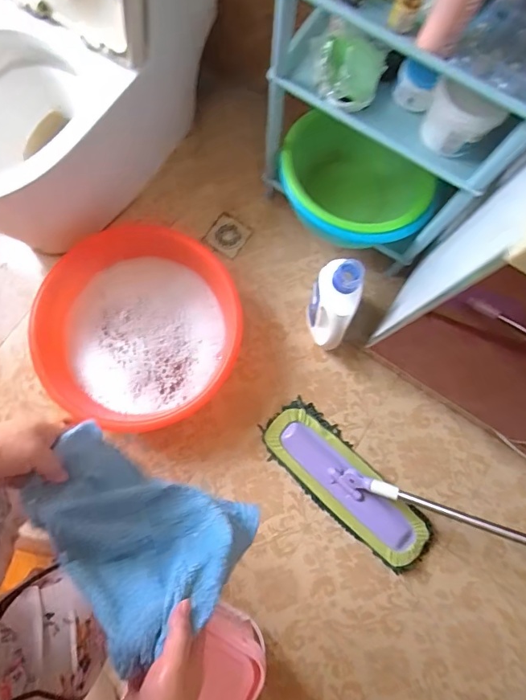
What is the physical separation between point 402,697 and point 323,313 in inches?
35.25

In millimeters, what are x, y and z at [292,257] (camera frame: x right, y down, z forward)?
(83, -265, 1293)

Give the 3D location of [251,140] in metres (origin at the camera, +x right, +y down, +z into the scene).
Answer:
(-0.036, -0.632, 1.345)

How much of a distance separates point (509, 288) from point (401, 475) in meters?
0.58

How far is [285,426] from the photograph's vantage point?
1167 mm

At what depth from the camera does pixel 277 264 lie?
1.29 metres

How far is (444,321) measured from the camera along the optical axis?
4.242 ft

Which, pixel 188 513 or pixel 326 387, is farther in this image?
pixel 326 387

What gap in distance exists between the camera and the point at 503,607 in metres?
1.14

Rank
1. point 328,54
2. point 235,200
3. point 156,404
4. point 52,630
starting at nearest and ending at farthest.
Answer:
point 52,630 → point 328,54 → point 156,404 → point 235,200

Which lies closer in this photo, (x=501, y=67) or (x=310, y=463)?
(x=501, y=67)

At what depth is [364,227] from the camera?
1047 millimetres

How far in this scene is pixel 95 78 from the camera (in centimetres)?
96.4

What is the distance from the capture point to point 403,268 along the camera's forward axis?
1.20 meters

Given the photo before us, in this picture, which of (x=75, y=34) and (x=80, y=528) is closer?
(x=80, y=528)

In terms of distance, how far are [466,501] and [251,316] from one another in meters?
0.72

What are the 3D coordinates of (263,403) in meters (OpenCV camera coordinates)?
(0.000, 0.136, 1.188)

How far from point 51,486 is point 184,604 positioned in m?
0.17

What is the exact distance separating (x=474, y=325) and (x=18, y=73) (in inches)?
50.98

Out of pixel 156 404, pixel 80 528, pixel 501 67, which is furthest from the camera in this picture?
pixel 156 404

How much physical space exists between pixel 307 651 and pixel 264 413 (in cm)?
54.7

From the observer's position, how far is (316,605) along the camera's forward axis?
1.11m

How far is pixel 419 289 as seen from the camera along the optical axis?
42.43 inches
